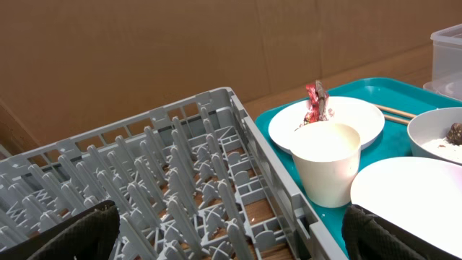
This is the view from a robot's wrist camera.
Question: So how far away from us is the chopstick at (392, 118) in this picture?
Answer: approximately 38.5cm

Question: Could you work out the distance between the chopstick at (392, 118) and the small bowl at (429, 126)?
Answer: approximately 7.8cm

Question: Tell me the distance between the cup at (326, 144) and the plate at (406, 188).
Answer: approximately 9.1cm

